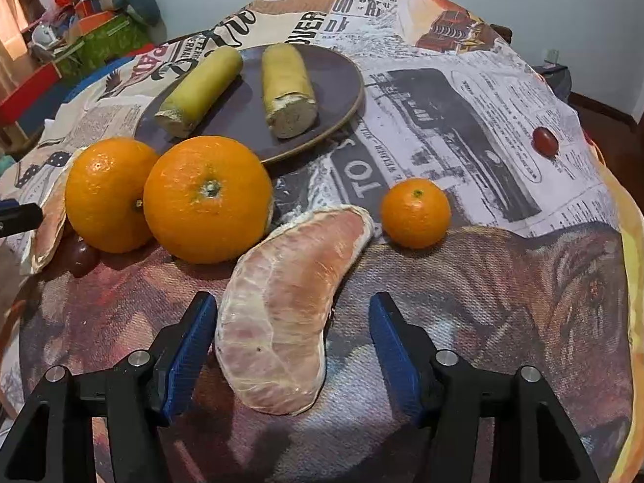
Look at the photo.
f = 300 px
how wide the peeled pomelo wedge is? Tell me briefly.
That'd be about 4.3 centimetres.
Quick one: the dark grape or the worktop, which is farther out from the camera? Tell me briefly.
That would be the dark grape.
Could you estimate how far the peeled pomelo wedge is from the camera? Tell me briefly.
It's roughly 11.3 centimetres from the lens.
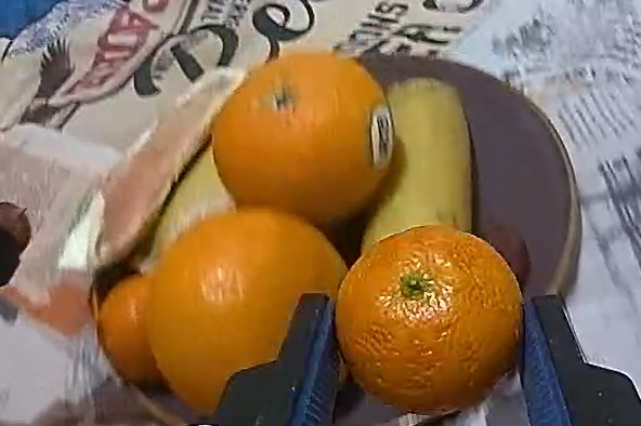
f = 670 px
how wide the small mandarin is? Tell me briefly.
That'd be about 3.3 centimetres.
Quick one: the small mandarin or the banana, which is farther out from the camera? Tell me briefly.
That would be the banana.
